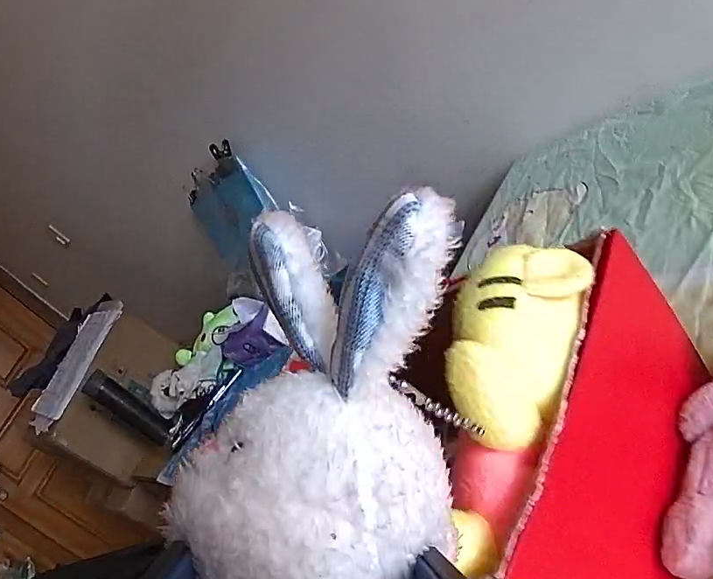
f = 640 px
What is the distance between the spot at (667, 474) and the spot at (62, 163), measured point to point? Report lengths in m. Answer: 1.52
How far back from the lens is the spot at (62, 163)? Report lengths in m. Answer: 1.46
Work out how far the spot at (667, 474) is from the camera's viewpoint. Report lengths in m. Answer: 0.28
